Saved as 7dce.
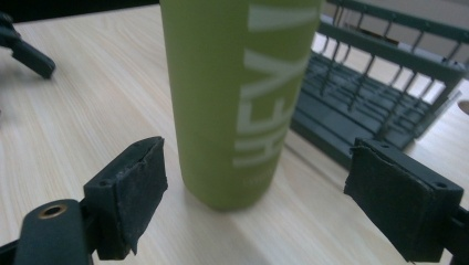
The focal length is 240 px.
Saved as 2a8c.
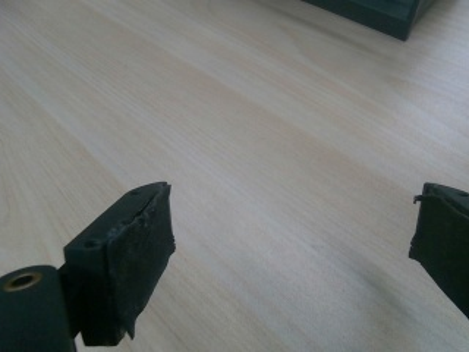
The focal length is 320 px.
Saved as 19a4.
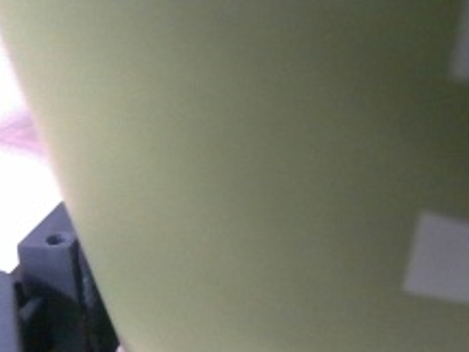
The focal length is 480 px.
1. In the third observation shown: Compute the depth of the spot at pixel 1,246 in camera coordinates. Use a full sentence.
From where the picture was taken, the spot at pixel 1,246 is about 13.2 inches away.
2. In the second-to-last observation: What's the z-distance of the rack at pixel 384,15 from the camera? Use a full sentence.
The range from the camera to the rack at pixel 384,15 is 7.7 inches.
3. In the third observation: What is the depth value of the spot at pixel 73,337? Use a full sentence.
The distance between the lens and the spot at pixel 73,337 is 3.1 inches.
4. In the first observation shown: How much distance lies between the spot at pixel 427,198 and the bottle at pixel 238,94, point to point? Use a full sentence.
A string stretched from the spot at pixel 427,198 to the bottle at pixel 238,94 would measure 2.8 inches.
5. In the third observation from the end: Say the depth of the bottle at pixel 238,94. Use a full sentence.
From where the picture was taken, the bottle at pixel 238,94 is about 4.0 inches away.
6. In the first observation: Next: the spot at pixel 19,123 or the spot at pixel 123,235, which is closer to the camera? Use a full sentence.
Comparing the spot at pixel 19,123 and the spot at pixel 123,235, the smaller distance from the camera belongs to the spot at pixel 123,235.
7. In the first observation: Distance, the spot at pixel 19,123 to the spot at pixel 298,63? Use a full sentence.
distance from the spot at pixel 19,123 to the spot at pixel 298,63 is roughly 10.2 inches
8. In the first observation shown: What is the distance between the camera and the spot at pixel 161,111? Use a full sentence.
The depth of the spot at pixel 161,111 is 9.8 inches.
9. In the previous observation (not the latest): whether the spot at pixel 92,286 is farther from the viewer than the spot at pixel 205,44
No
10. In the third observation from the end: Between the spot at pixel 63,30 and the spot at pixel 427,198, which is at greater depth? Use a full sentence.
Of the spot at pixel 63,30 and the spot at pixel 427,198, the more distant from the viewpoint is the spot at pixel 63,30.
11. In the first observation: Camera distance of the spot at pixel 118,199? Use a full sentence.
The camera sees the spot at pixel 118,199 at a depth of 2.5 inches.
